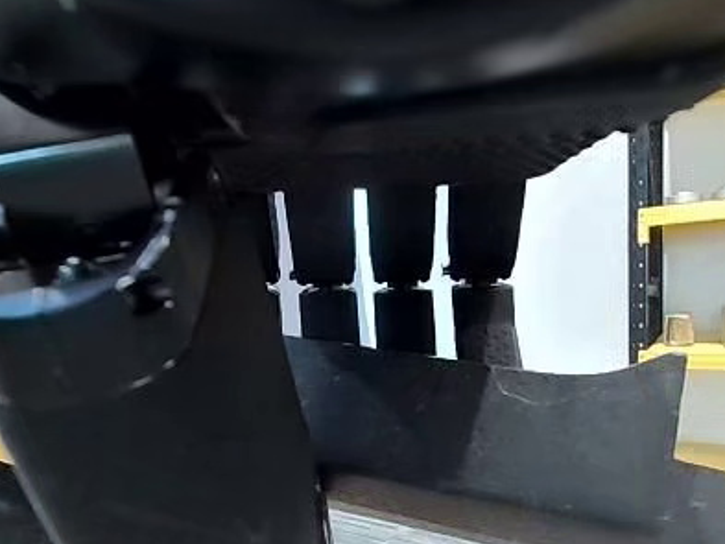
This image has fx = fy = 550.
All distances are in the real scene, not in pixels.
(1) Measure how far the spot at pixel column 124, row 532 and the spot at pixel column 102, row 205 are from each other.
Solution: Just about 4.1 cm.
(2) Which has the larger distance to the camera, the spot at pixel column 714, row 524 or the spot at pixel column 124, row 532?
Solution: The spot at pixel column 714, row 524.
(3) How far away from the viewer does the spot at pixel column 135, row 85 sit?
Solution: Looks like 5.6 cm.
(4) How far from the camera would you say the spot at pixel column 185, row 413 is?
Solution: It's about 6.5 cm away.
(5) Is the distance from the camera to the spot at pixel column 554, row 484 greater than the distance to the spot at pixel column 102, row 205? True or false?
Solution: true
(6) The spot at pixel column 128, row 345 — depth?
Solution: I'd say 5.9 cm.
